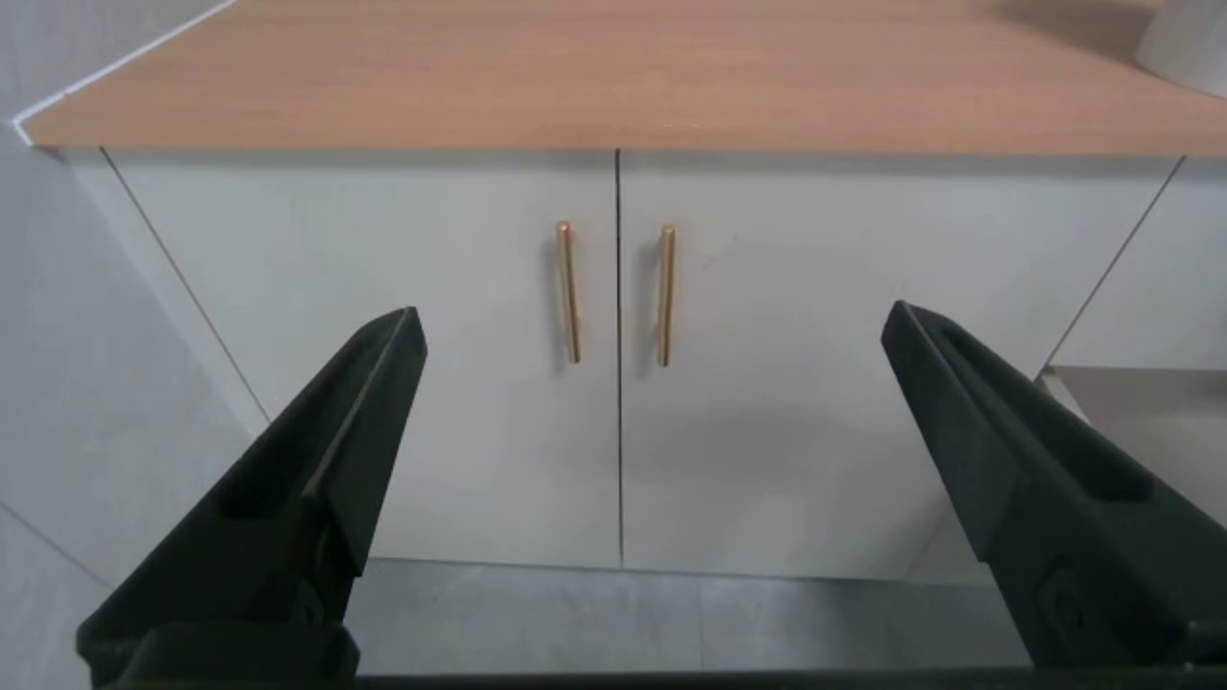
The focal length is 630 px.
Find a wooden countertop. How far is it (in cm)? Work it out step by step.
Location: (635, 69)
Endpoints: (102, 78), (1153, 78)
Apparent span = 1153 − 102 = 1051 px
Physical span ≈ 90.0 cm
Distance = focal length × physical span ÷ apparent span = 630 × 90.0 ÷ 1051 = 53.9 cm
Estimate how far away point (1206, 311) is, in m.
0.564
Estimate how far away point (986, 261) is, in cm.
52.5
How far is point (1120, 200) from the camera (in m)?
0.480
